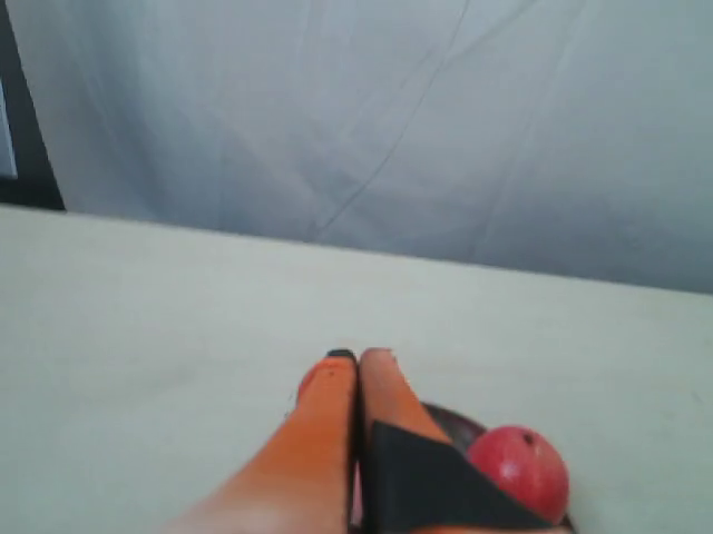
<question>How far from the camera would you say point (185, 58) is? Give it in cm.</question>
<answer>68.8 centimetres</answer>
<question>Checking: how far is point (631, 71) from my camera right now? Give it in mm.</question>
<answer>724 millimetres</answer>
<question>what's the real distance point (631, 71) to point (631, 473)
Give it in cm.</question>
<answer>49.3 centimetres</answer>
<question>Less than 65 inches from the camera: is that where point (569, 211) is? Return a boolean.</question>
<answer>true</answer>
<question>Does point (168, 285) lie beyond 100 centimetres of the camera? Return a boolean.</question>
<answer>false</answer>
